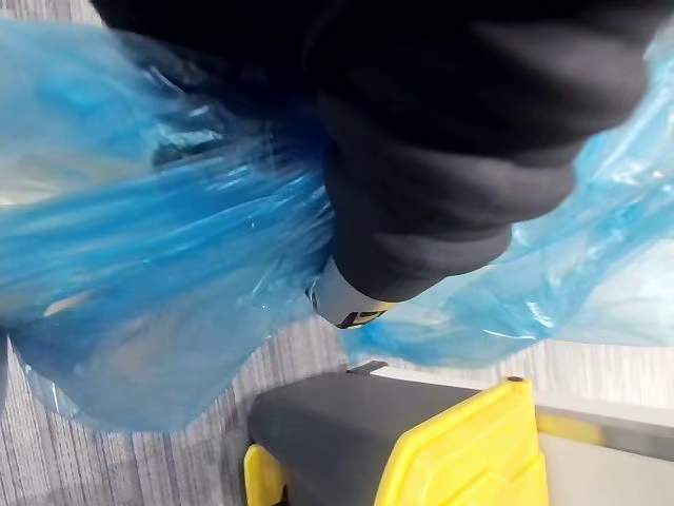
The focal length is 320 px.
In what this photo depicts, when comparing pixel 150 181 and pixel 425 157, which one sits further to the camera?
pixel 150 181

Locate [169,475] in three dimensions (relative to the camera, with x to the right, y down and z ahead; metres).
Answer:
(-0.293, 0.352, 0.529)

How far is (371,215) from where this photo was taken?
86 millimetres

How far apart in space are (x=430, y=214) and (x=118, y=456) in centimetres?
64.3

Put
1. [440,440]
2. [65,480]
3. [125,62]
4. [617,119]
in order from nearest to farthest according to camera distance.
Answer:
[617,119] → [125,62] → [440,440] → [65,480]

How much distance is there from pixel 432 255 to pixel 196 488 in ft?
2.186

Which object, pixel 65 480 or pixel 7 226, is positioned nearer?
pixel 7 226

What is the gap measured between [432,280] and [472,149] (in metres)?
0.041

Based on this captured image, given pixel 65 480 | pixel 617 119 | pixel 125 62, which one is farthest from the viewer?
pixel 65 480

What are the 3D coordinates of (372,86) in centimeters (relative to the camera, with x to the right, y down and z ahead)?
(0.5, -3.5, 6.4)

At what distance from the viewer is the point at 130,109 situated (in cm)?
8.9

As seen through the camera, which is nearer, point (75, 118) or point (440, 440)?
point (75, 118)

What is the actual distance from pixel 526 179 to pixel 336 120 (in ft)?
0.146

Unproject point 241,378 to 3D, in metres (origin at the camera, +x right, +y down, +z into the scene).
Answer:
(-0.198, 0.219, 0.606)

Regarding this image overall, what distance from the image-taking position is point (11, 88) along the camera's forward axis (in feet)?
0.254

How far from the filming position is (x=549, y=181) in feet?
0.236

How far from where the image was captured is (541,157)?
6.7 centimetres

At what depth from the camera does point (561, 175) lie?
0.238 feet

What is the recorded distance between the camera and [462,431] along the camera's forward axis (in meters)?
0.344

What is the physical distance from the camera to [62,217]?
0.092m

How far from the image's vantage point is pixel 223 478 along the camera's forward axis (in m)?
0.576

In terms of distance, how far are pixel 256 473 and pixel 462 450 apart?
432mm

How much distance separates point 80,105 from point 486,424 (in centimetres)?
42.9
